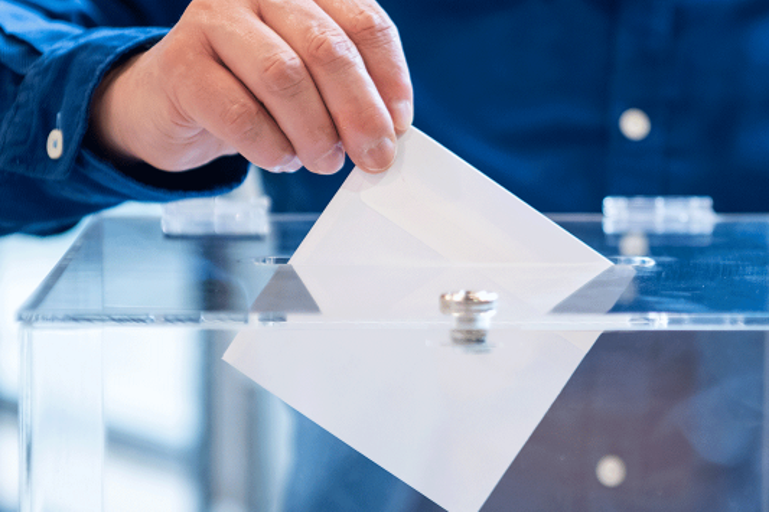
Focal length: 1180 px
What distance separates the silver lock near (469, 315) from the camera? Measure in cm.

roughly 39 centimeters

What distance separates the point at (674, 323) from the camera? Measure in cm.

roughly 39 centimeters

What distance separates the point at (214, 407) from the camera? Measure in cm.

roughly 40 centimeters

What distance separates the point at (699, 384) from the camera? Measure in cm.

roughly 41 centimeters

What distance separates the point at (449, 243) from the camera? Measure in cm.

roughly 47 centimeters

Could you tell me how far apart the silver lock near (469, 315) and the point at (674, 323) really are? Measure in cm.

roughly 7 centimeters

